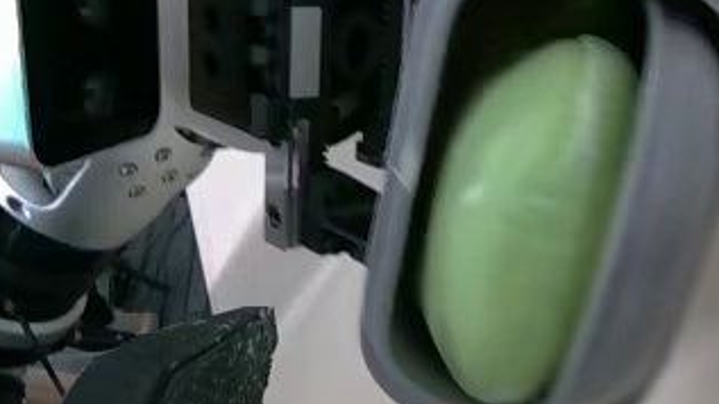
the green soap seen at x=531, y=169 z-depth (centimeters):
10.1
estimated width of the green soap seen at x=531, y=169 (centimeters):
2.2
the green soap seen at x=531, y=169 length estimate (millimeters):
46
